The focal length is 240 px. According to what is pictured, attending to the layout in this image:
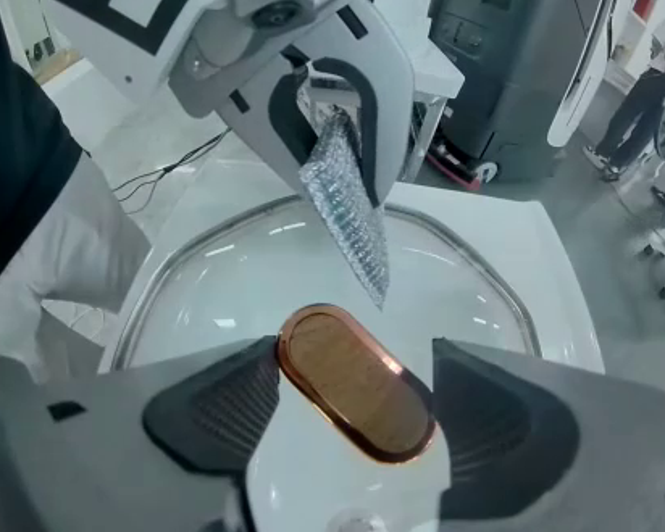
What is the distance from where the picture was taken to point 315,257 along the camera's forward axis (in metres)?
0.20

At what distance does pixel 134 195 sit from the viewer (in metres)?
1.31

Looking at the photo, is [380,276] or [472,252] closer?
[380,276]

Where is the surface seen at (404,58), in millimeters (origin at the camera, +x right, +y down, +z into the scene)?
(31, -92, 80)

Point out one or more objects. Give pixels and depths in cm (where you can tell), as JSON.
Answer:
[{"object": "scrubber", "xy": [351, 211], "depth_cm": 10.5}, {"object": "glass pot lid", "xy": [239, 286]}]

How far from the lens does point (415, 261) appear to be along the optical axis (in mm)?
201

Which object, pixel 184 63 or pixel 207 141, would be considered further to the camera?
pixel 207 141

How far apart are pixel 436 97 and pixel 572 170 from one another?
146.4 cm

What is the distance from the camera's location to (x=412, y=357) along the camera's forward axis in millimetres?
168

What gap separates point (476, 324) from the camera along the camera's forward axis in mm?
175

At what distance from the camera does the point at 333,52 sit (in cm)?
8.1

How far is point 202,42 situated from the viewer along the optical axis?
0.07 m

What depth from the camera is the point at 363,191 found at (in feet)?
0.43

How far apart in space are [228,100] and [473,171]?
99.7 centimetres

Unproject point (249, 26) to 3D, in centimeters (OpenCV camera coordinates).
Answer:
(-3.5, -9.0, 6.3)

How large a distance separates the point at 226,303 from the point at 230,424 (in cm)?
11.8

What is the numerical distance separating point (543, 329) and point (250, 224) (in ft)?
0.91

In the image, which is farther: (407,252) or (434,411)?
(407,252)
